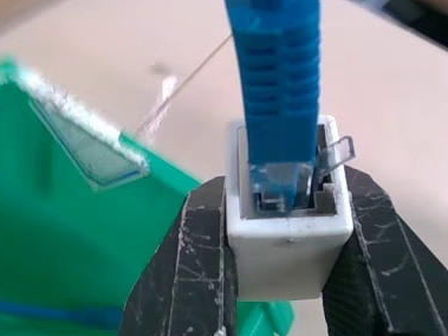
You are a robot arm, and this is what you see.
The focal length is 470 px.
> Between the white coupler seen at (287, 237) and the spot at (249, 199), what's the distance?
That's roughly 0.9 cm.
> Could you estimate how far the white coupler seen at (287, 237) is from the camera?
7.1 cm or so.
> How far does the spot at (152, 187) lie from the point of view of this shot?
Roughly 18.4 cm.
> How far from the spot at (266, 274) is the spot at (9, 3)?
Estimated: 35.6 cm.
